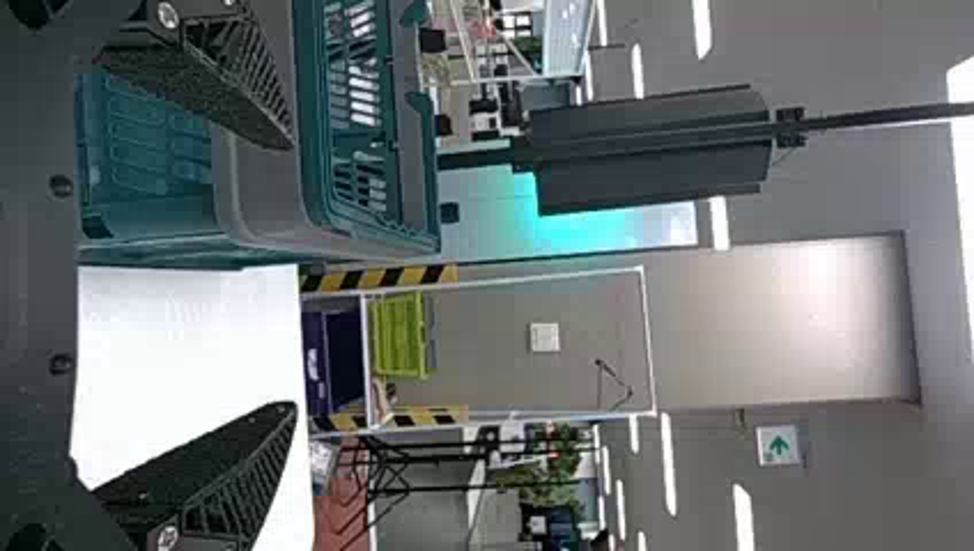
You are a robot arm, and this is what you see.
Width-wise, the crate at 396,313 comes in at 20.7 centimetres.
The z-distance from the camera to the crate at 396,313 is 198.9 centimetres.
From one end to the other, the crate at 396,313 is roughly 31.0 centimetres.
